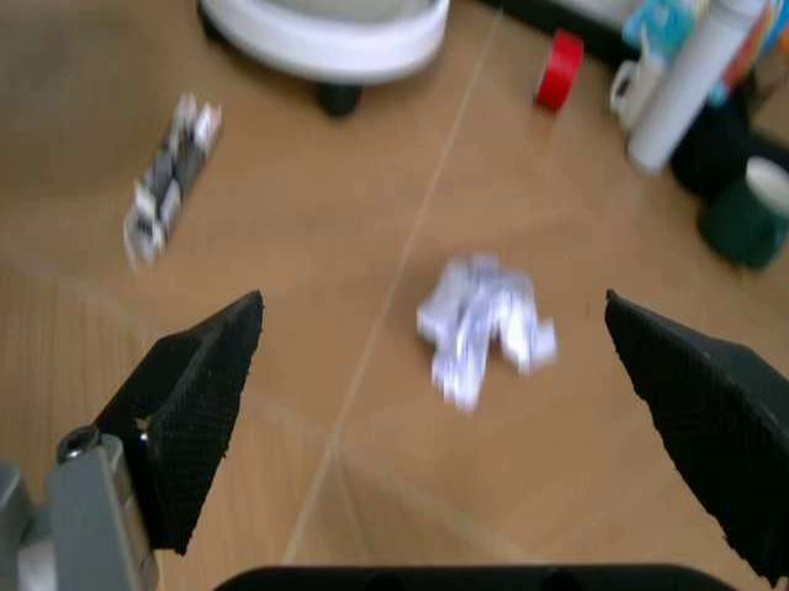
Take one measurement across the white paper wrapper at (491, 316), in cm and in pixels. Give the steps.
Physical size ≈ 10.9 cm
Endpoints: (437, 350), (533, 291)
Size in the image = √((533 - 437)² + (350 - 291)²) = 113 px
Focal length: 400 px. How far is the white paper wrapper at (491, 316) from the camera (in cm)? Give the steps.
Distance from the camera = focal length × physical size / size in the image = 400 × 10.9 / 113 = 38.6 cm
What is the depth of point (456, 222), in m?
0.532
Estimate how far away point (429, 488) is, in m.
0.359
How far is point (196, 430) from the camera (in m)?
0.086
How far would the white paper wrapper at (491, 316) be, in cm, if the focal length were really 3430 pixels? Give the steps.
Distance from the camera = focal length × physical size / size in the image = 3430 × 10.9 / 113 = 330.9 cm
